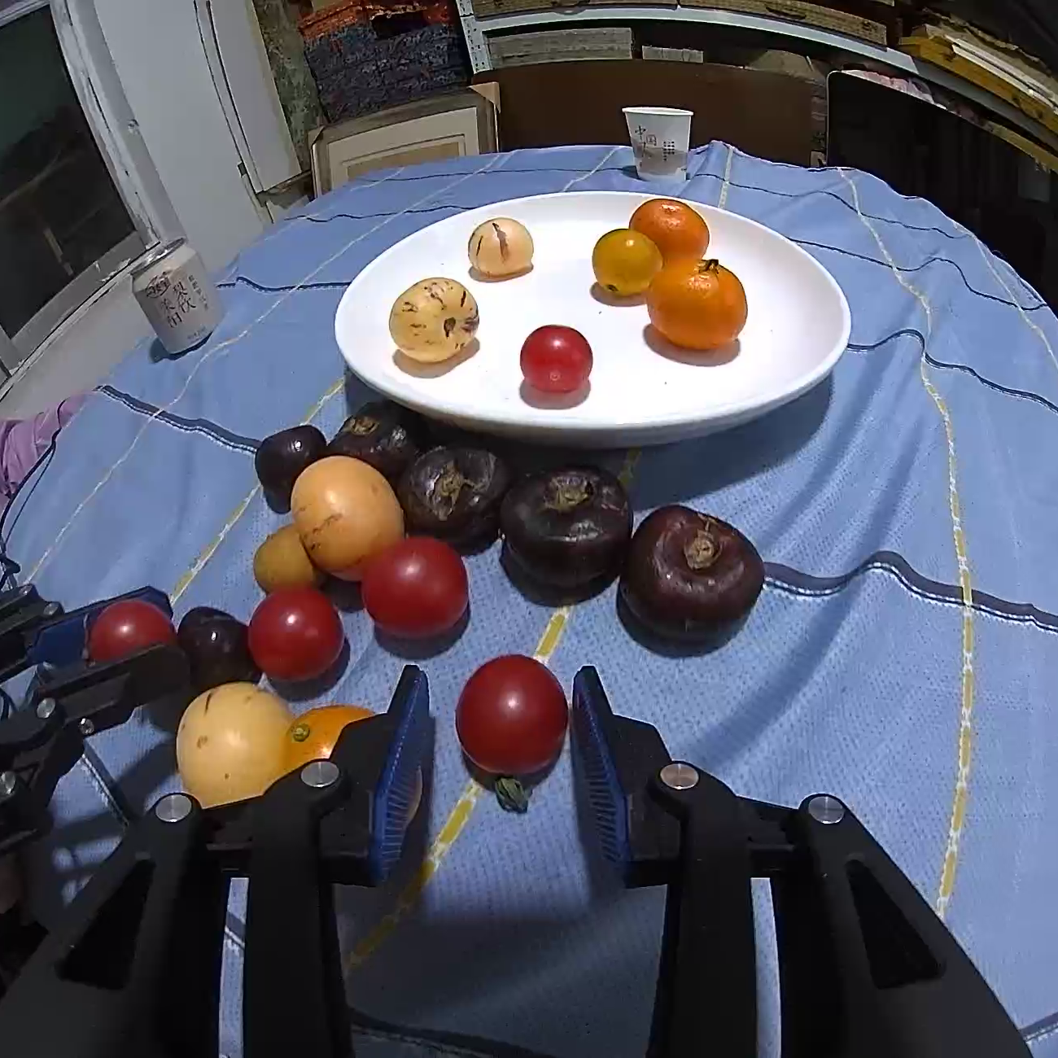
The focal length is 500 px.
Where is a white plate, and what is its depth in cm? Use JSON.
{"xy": [654, 391], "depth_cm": 19.4}
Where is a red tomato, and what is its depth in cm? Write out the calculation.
Position in the image: (509, 718)
Edge pixels: (456, 715), (567, 715)
Apparent size = 567 - 456 = 111 px
Real size ≈ 2.7 cm
Distance from the camera = focal length * real size / apparent size = 500 * 2.7 / 111 = 12.2 cm
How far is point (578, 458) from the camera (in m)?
0.186
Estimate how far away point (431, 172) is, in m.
0.541
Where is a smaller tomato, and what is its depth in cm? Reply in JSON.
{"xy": [555, 354], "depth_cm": 18.2}
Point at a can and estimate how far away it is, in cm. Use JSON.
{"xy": [175, 291], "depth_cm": 29.5}
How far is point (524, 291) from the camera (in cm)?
25.7
